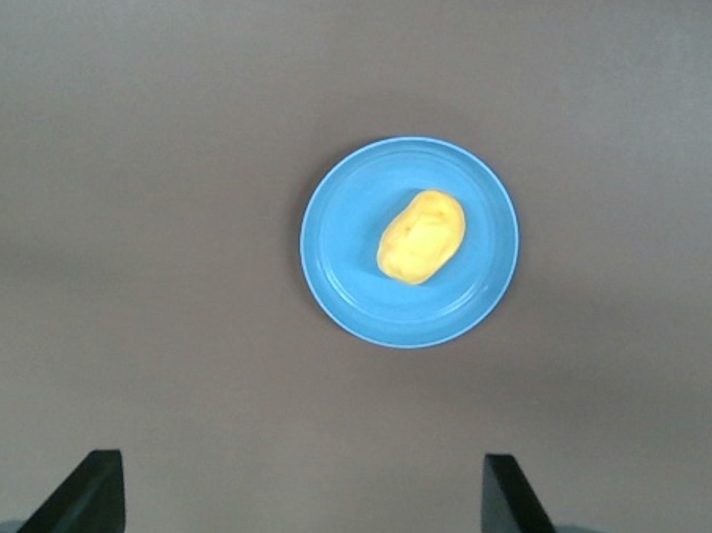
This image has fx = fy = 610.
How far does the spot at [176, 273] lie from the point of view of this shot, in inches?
The camera is 23 inches from the spot at [176, 273].
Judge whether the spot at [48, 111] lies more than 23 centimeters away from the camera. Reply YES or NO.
YES
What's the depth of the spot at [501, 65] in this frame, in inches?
Looks like 21 inches.
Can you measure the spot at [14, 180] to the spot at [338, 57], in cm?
32 centimeters or so.
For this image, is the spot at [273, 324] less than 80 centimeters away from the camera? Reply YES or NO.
YES
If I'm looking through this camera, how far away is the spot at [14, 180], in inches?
The camera is 22 inches from the spot at [14, 180].
